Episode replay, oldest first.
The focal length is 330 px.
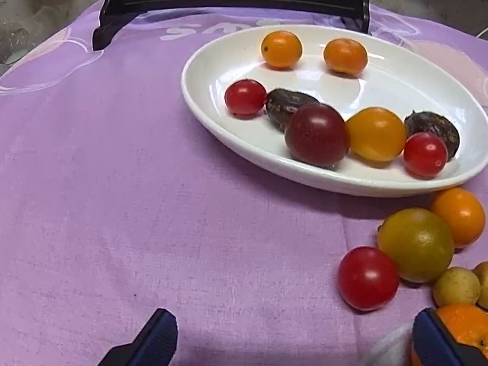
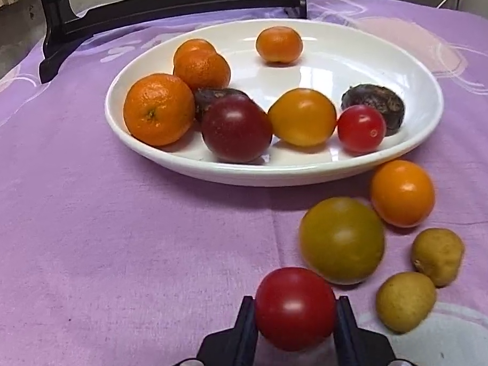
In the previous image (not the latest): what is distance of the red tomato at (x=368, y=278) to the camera 14.3 centimeters or so.
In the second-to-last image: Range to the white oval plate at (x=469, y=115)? 25.3 centimeters or so.
